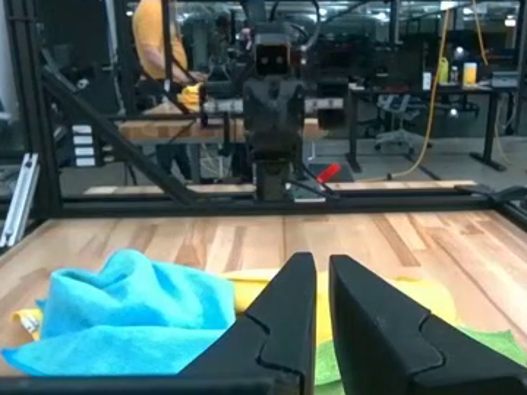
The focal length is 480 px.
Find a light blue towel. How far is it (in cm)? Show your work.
Pixel: (135, 316)
Opposite edges: (44, 313), (233, 313)
Size in pixels = 233 - 44 = 189 px
Physical size ≈ 15.8 cm
Depth = focal length · physical size / size in pixels = 480 · 15.8 / 189 = 40.1 cm
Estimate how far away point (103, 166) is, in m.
1.902
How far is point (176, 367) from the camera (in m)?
0.365
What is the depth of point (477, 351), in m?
0.062
